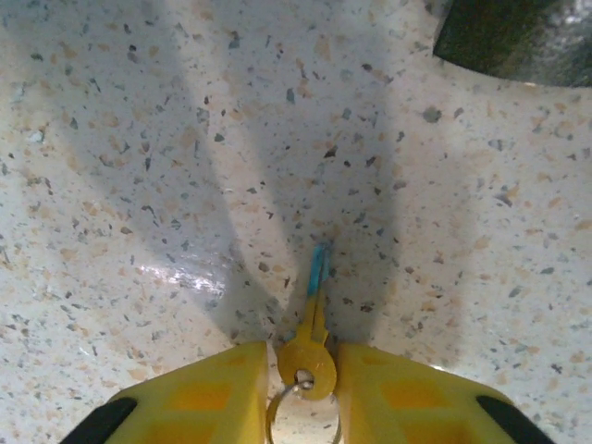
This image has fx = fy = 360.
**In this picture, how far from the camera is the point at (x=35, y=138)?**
0.090 m or so.

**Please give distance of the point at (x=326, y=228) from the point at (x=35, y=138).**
It comes to 0.076 m.

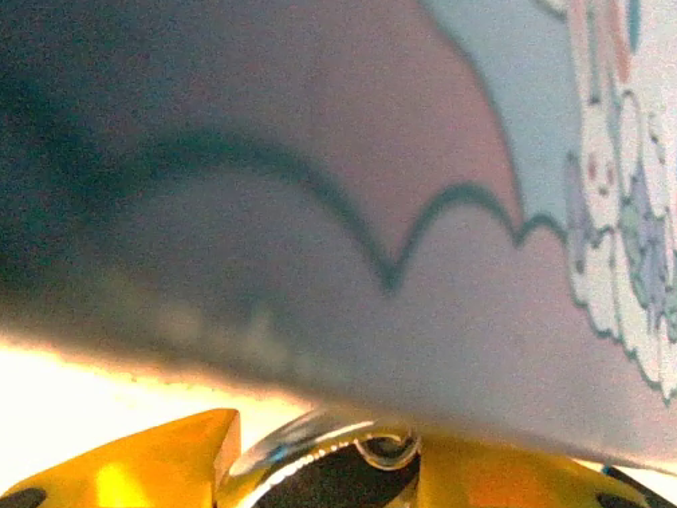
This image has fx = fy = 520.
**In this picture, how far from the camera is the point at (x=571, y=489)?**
0.065 m or so.

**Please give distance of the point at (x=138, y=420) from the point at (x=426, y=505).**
It comes to 0.109 m.

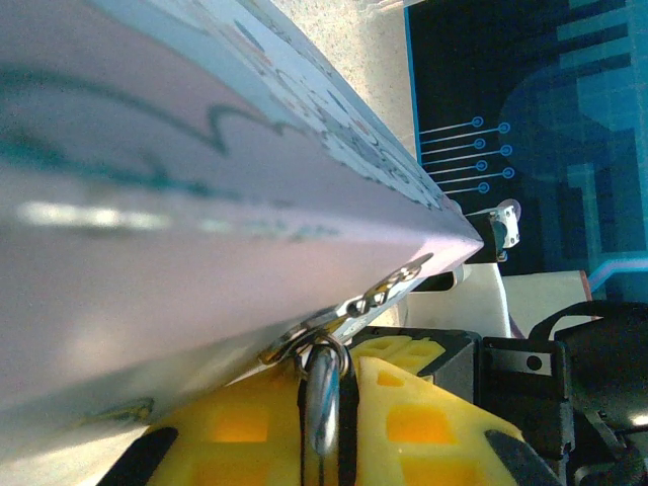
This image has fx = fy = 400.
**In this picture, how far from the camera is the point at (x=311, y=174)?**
0.068 m or so.

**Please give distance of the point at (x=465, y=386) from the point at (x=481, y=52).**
It comes to 0.657 m.

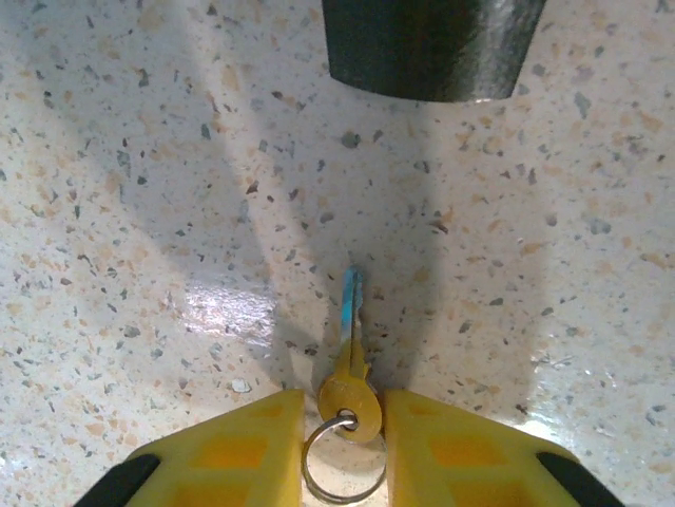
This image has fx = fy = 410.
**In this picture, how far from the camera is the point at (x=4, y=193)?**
0.099 m or so.

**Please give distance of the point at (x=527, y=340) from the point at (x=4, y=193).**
It comes to 0.125 m.

